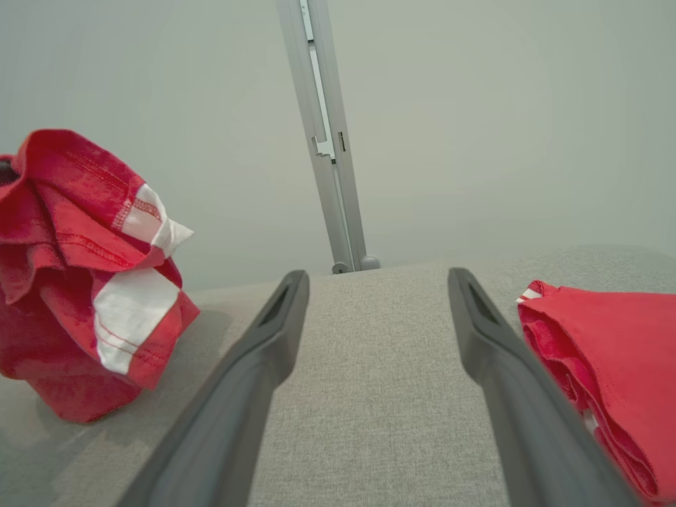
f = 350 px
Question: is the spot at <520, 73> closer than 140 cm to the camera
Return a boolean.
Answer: True

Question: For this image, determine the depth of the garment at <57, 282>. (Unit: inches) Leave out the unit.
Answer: 8

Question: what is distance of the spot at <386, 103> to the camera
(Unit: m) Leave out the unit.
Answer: 0.62

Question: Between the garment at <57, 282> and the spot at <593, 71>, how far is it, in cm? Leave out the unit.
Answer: 77

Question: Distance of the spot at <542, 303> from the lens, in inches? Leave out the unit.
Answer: 10

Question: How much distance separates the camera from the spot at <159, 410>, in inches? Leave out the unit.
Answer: 11

